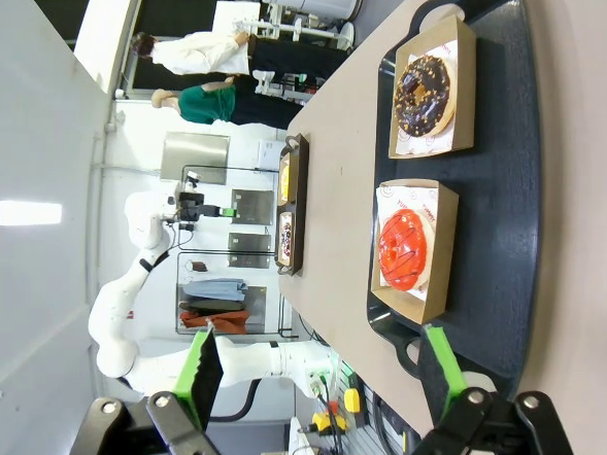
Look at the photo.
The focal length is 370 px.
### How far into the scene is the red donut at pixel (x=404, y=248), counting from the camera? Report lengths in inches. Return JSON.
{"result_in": 15.5}

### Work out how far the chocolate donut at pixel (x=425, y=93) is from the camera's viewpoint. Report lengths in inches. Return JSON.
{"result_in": 14.3}

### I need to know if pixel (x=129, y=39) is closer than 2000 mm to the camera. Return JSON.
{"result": false}

